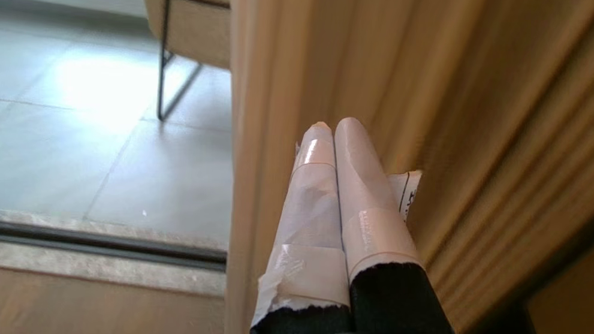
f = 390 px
Estimate the camera's range to the curtains located at <265, 63>. Reply in plain English.

The camera is 38cm from the curtains located at <265, 63>.

Measure how far the curtains located at <265, 63> and the spot at pixel <130, 10> are from each other. Reply in plain English.

They're about 226cm apart.

Figure out the depth difference between the spot at pixel <87, 92> and the closer spot at pixel <395, 18>
Reply in plain English.

About 144cm.

which of the spot at pixel <591, 105> and the spot at pixel <130, 10> does the camera see from farther away
Reply in plain English.

That's the spot at pixel <130, 10>.

For this image, determine the depth of the spot at pixel <84, 186>. Reply in plain English.

Around 149cm.

